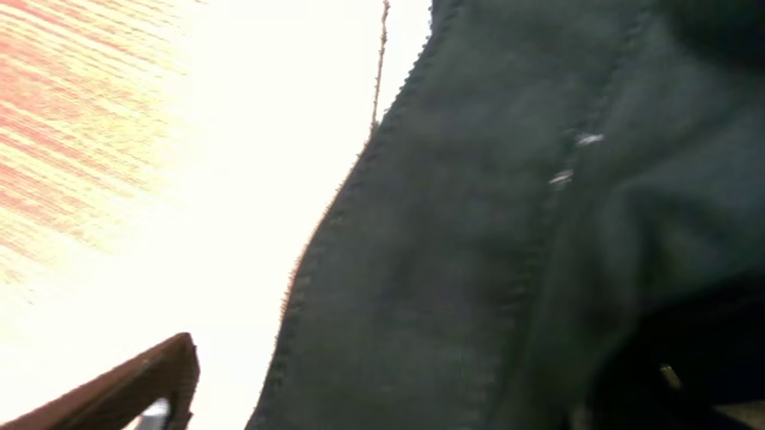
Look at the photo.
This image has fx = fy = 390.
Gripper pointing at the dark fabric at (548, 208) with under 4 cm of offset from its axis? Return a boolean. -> false
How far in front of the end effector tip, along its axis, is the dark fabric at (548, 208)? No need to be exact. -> around 2 cm
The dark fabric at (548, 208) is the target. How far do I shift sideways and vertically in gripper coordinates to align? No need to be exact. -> right: 4 cm; up: 3 cm
